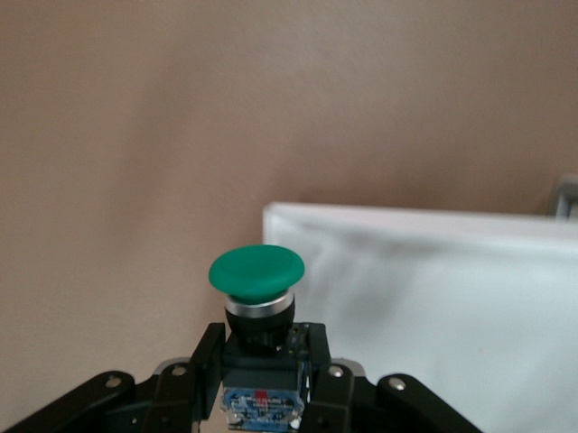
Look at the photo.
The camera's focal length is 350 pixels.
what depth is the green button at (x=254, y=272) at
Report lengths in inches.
Around 5.4 inches.
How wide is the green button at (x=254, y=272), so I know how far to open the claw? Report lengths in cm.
The green button at (x=254, y=272): about 3.7 centimeters.
